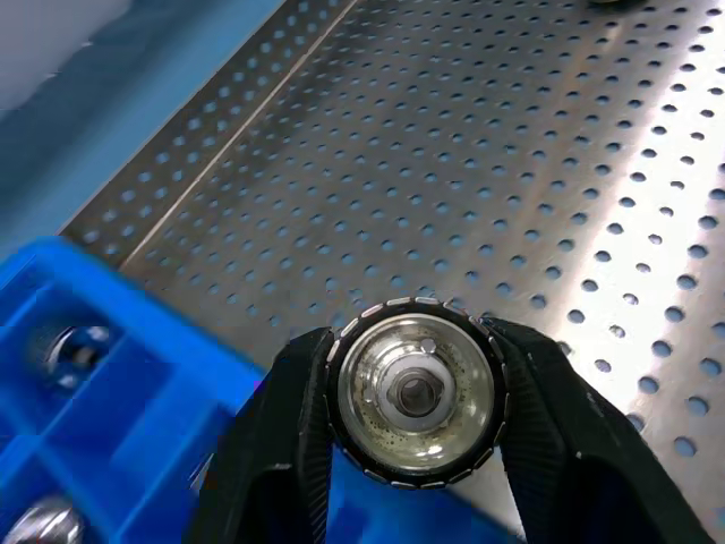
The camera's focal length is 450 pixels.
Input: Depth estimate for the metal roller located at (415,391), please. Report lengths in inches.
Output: 3.5 inches
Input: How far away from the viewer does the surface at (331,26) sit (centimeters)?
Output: 35.3 centimeters
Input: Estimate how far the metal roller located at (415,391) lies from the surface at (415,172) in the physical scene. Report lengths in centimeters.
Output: 18.2 centimeters
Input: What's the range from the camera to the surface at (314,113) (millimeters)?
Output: 302 millimeters
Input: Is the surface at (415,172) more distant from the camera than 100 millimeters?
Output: Yes
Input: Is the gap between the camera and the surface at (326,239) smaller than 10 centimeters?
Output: No
